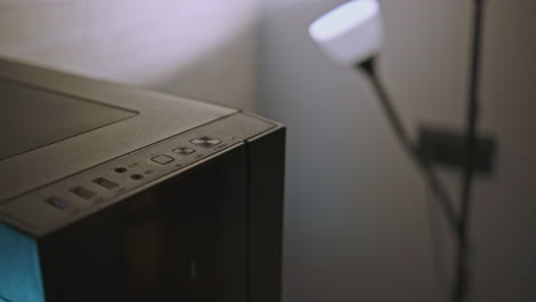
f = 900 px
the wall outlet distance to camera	173 cm
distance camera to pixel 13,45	143 cm
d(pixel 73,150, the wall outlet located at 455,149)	90 cm
